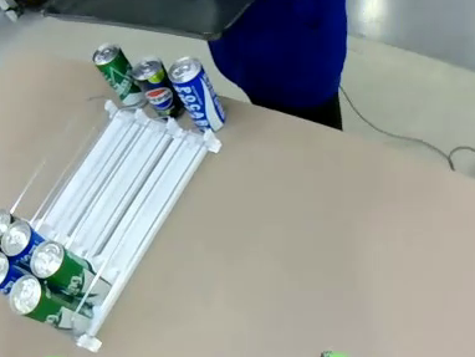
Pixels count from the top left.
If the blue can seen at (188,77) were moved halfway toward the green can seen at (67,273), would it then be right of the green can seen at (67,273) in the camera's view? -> yes
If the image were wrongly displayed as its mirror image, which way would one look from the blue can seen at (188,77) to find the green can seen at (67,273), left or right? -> right
